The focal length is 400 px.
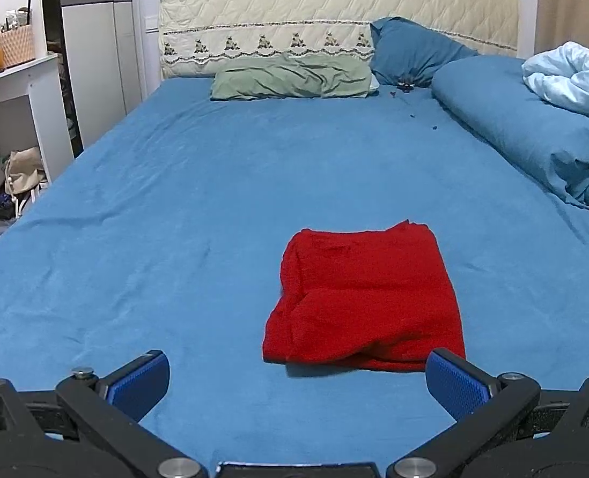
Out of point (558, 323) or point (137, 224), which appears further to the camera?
point (137, 224)

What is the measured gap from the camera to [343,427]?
0.354 meters

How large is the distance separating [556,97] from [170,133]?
1.066 m

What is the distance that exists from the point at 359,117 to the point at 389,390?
3.242 ft

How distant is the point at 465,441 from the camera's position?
6.5cm

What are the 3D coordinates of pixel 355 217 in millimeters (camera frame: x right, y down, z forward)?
(106, -38, 692)

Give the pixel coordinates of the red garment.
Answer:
(364, 297)

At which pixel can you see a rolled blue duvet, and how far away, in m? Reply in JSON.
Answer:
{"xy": [570, 142], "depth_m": 0.700}

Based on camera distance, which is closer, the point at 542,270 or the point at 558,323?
the point at 558,323

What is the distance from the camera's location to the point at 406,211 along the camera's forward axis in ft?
2.329

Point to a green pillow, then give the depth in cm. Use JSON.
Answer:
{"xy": [292, 82], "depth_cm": 143.5}

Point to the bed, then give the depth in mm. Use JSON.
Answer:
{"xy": [140, 223], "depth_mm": 676}

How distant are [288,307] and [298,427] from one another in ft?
0.527

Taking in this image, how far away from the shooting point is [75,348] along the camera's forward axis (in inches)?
16.93

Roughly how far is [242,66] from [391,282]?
1.305m

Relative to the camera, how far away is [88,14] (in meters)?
1.314

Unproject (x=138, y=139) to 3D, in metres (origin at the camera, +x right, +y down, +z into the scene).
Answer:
(-0.444, -0.291, 1.053)

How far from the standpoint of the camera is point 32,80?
916mm

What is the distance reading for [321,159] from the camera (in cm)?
91.7

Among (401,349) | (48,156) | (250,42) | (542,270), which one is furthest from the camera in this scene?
(250,42)

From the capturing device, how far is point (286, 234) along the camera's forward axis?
64.2cm
